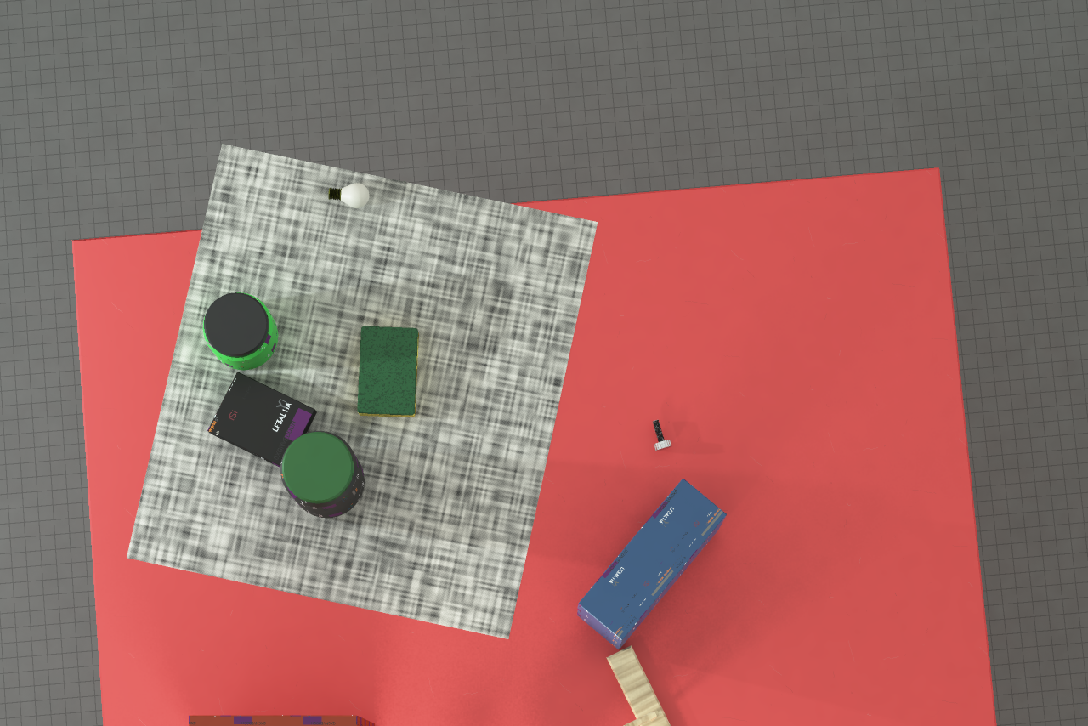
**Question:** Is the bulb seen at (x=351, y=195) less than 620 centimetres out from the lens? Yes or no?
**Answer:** Yes

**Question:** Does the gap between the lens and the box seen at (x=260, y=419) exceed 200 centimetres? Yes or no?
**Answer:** Yes

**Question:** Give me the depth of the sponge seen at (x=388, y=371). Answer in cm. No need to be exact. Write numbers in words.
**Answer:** Three hundred fifty-one centimetres

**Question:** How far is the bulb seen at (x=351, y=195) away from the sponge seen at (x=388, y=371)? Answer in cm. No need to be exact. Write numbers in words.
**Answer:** Twenty centimetres

